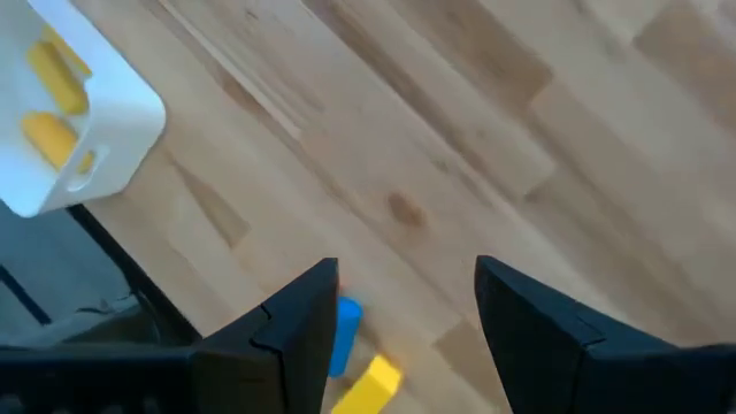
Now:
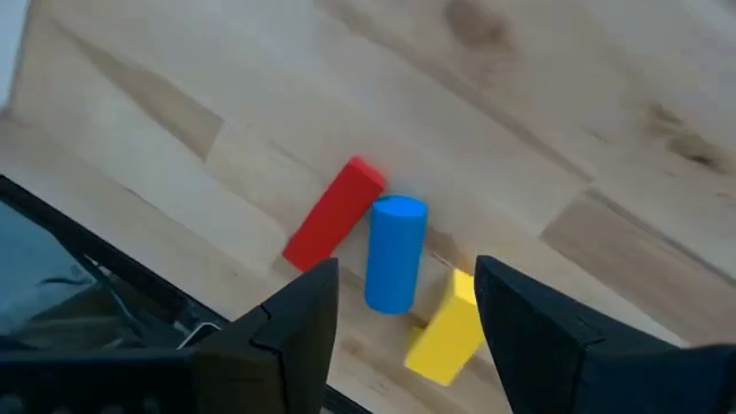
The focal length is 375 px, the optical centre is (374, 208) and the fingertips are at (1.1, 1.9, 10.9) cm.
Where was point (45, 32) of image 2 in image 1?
[160, 161]
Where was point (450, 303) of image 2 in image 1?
[363, 378]
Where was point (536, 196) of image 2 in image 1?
[432, 318]
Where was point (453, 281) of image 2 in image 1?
[371, 362]
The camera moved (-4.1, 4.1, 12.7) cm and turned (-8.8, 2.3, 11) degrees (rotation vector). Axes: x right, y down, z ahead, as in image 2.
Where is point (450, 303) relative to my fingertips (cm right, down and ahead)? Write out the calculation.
In image 1: (363, 378)
Lens distortion: small
Corrected for the turn = (363, 378) rotated by (8.8, -2.3, -11) degrees = (375, 313)
Disparity in x = 375 − 450 = -75 px
Pixels from centre = 375 − 374 = 1 px
Depth = (focal length × move right − pixels from centre × move ahead) ÷ disparity = (375 × (-4.1) − 1 × 12.7) ÷ (-75) = (-1537.5 − 12.7) ÷ (-75) = -1550.2 ÷ (-75) = 20.7 cm
Right of the camera = (x − centre x) × depth ÷ focal length = (450 − 374) × 20.7 ÷ 375 = 4.2 cm
Down from the camera = (y − centre y) × depth ÷ focal length = (303 − 208) × 20.7 ÷ 375 = 5.2 cm
From the fingertips = (right, down, depth) − fingertips = (4.2, 5.2, 20.7) − (1.1, 1.9, 10.9) = (3.1, 3.3, 9.8) cm
If I closed now, would that point be between the fingertips? no
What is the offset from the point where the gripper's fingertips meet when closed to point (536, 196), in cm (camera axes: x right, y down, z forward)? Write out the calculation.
In image 1: (432, 318)
Lens distortion: small
Corrected for the turn = (432, 318) rotated by (8.8, -2.3, -11) degrees = (429, 247)
Disparity in x = 429 − 536 = -107 px
Pixels from centre = 429 − 374 = 55 px
Depth = (focal length × move right − pixels from centre × move ahead) ÷ disparity = (375 × (-4.1) − 55 × 12.7) ÷ (-107) = (-1537.5 − 698.5) ÷ (-107) = -2236 ÷ (-107) = 20.9 cm
Right of the camera = (x − centre x) × depth ÷ focal length = (536 − 374) × 20.9 ÷ 375 = 9.0 cm
Down from the camera = (y − centre y) × depth ÷ focal length = (196 − 208) × 20.9 ÷ 375 = -0.7 cm
From the fingertips = (right, down, depth) − fingertips = (9.0, -0.7, 20.9) − (1.1, 1.9, 10.9) = (7.9, -2.6, 10.0) cm
If I closed now, would that point be between the fingertips? no
